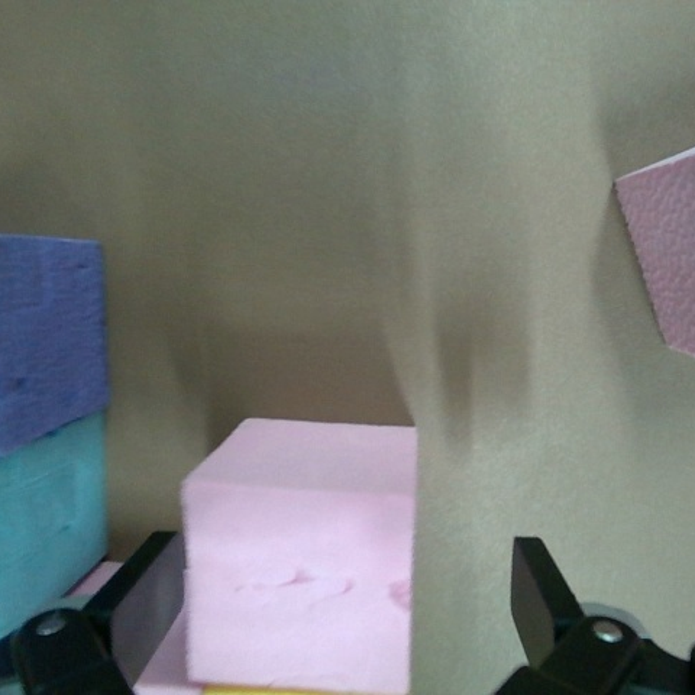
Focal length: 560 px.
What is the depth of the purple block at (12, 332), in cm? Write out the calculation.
True span ≈ 5.9 cm
Endpoints: (12, 236), (12, 451)
Span in the image = 451 - 236 = 215 px
Distance = focal length * true span / span in the image = 560 * 5.9 / 215 = 15.4 cm
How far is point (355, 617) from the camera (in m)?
0.143
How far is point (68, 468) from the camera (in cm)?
18.5
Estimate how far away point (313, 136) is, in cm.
18.6
